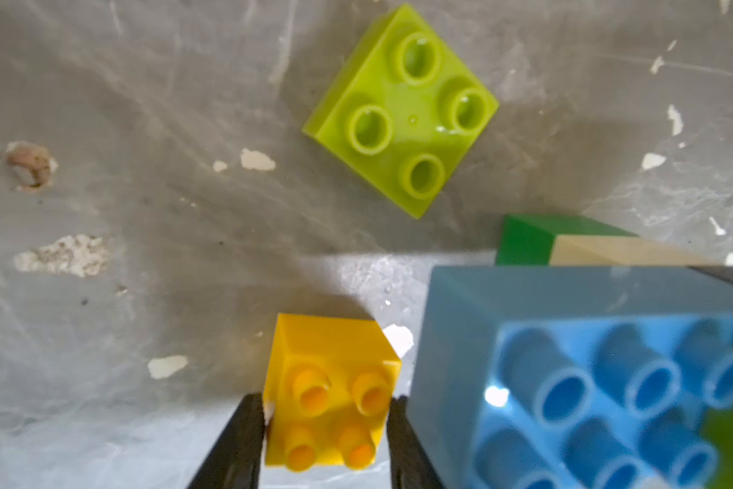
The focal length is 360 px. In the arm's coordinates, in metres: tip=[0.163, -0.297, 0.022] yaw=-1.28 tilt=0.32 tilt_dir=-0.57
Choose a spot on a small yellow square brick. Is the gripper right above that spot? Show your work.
Small yellow square brick: at (331, 346)
Where the gripper would land: (320, 418)
Offset right in the image ≈ 0.004 m
Offset up in the image ≈ 0.019 m
Image right, in the arm's axes = (cos(yaw), sin(yaw)) = (cos(-1.28), sin(-1.28)) = (0.287, -0.958)
Image up, in the arm's axes = (-sin(yaw), cos(yaw)) = (0.958, 0.287)
Move = offset right × image right + offset up × image up = 0.004 × (0.287, -0.958) + 0.019 × (0.958, 0.287) = (0.019, 0.002) m
Target = tip + move = (0.163, -0.297) + (0.019, 0.002) = (0.182, -0.295) m
Length of the move = √(0.019² + 0.002²) = 0.019 m
Lined up (within 0.02 m)? 0.019 < 0.02, so yes
